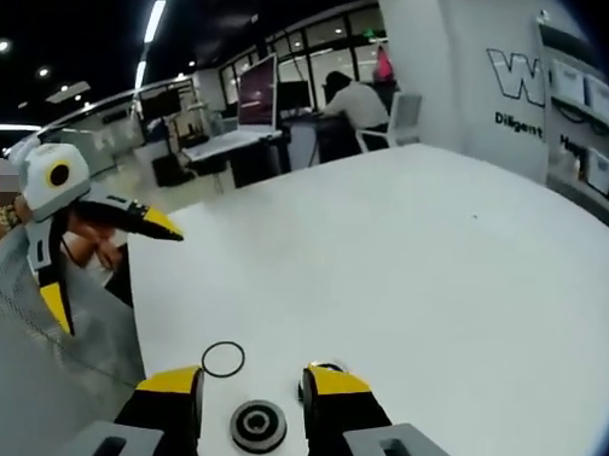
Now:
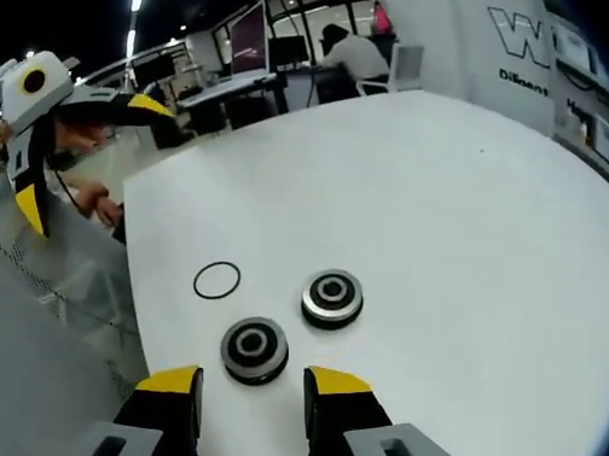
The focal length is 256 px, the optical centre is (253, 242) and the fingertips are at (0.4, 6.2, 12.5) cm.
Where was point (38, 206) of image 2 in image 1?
[63, 303]
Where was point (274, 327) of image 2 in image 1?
[276, 409]
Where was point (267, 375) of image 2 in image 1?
[269, 447]
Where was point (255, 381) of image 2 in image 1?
[258, 451]
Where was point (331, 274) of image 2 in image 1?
[329, 364]
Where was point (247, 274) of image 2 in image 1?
[249, 352]
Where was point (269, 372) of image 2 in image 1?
[270, 446]
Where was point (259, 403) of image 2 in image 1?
out of view
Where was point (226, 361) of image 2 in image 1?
[234, 434]
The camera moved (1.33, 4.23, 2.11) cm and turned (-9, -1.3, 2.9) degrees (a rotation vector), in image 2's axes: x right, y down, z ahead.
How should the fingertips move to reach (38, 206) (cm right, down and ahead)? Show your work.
In image 1: (63, 303)
Lens distortion: too large to triangulate
Estimated depth ≈ 13.9 cm
Right of the camera ≈ -16.0 cm
Down from the camera ≈ -2.6 cm
From the fingertips = (right, down, depth) - fingertips = (-16.0, -2.6, 13.9) - (0.4, 6.2, 12.5) = (-16.4, -8.8, 1.4) cm
Between the fingers? no
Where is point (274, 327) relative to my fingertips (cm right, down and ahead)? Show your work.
In image 1: (276, 409)
Lens distortion: too large to triangulate
Estimated depth ≈ 15.6 cm
Right of the camera ≈ 1.4 cm
Down from the camera ≈ 5.4 cm
From the fingertips = (right, down, depth) - fingertips = (1.4, 5.4, 15.6) - (0.4, 6.2, 12.5) = (1.0, -0.8, 3.1) cm
Between the fingers? no
